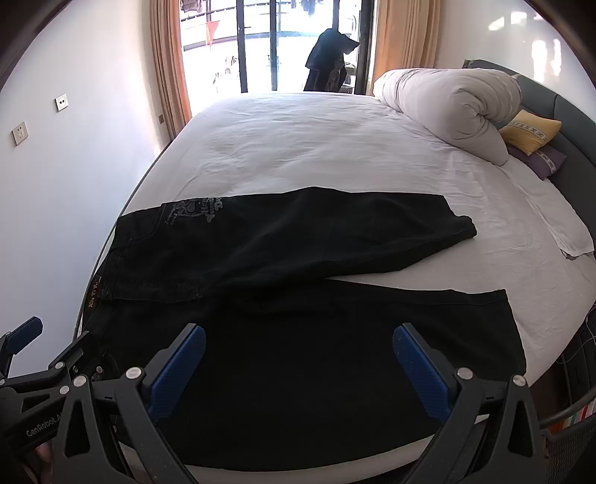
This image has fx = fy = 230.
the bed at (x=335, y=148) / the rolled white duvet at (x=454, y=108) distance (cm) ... 65.0
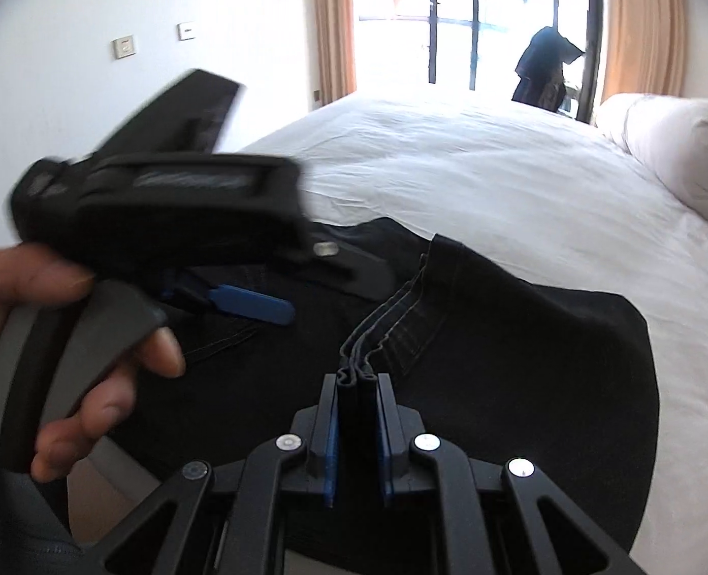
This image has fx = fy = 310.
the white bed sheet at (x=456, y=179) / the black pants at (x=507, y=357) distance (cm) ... 37.7
